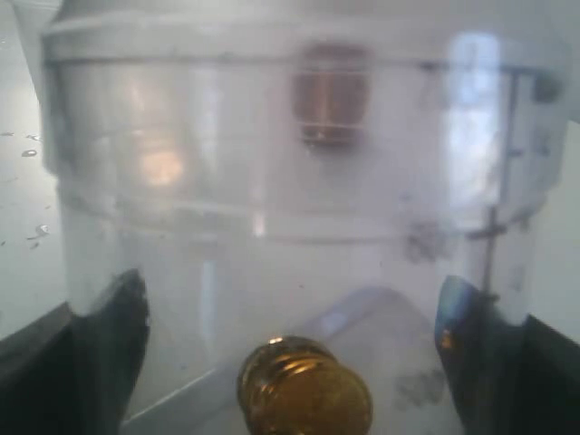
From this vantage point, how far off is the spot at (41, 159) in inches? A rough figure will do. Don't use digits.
fifteen inches
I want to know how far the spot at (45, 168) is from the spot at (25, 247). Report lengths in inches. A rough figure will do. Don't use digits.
four inches
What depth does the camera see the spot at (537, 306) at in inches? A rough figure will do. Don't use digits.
ten inches
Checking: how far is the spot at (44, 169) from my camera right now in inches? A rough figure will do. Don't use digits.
fourteen inches
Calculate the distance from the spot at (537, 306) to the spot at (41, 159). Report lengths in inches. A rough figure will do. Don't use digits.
fifteen inches
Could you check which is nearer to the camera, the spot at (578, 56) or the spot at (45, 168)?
the spot at (45, 168)
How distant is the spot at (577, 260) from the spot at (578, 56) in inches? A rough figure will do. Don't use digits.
twelve inches
